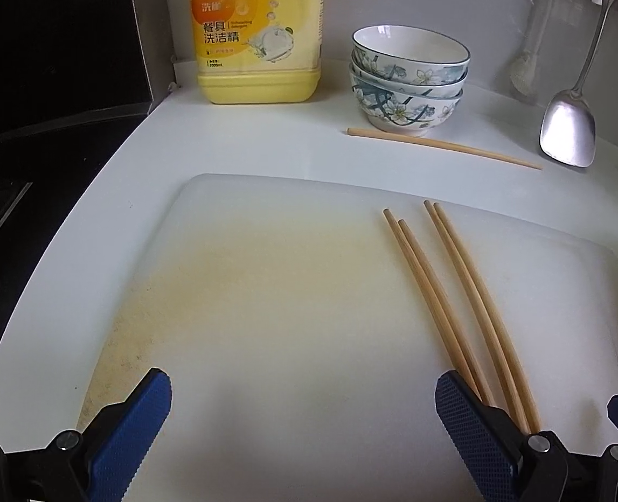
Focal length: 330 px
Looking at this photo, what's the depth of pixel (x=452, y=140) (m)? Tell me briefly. It's about 0.329 meters away.
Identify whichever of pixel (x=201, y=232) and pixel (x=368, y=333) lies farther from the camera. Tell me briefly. Pixel (x=201, y=232) sits farther back.
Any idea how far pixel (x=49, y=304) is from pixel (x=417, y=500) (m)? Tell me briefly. Straight line: 0.260 meters.
